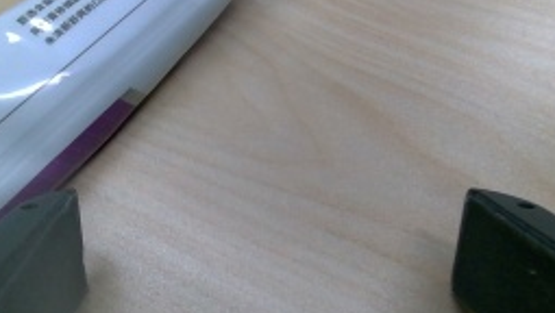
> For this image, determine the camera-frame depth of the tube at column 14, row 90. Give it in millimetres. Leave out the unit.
96
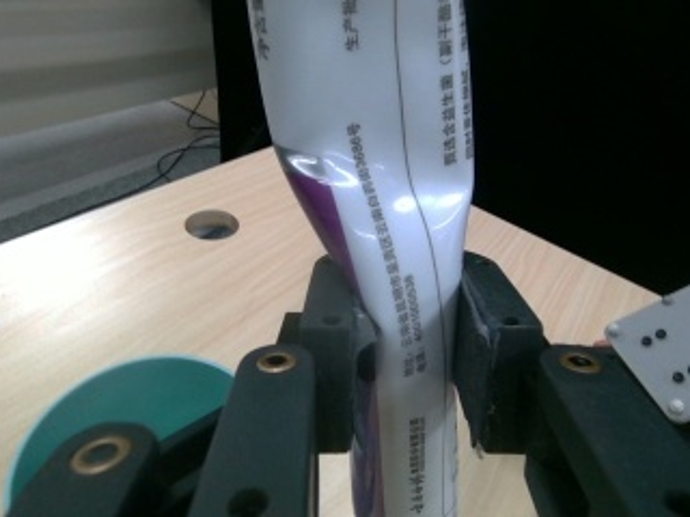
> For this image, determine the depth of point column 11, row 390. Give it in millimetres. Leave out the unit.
287
